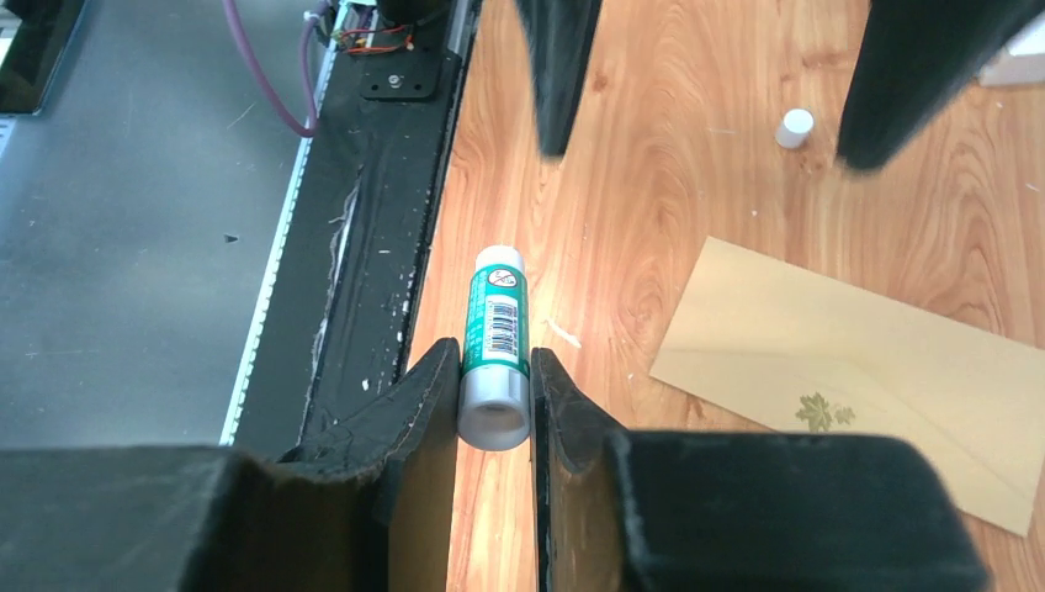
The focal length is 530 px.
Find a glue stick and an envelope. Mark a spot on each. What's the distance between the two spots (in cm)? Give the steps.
Glue stick: at (494, 381), depth: about 13.1 cm
Envelope: at (821, 358), depth: about 33.9 cm
Offset in the image plane: about 20.3 cm
Depth offset = 33.9 - 13.1 = 20.8 cm
Straight-line distance = sqrt(offset in the image plane^2 + depth offset^2) = sqrt(20.3^2 + 20.8^2) = 29.1 cm
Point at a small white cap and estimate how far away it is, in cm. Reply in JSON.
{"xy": [796, 126], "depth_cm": 36.9}
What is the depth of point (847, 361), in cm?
33.5
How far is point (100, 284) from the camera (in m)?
0.462
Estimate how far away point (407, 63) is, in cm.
46.3
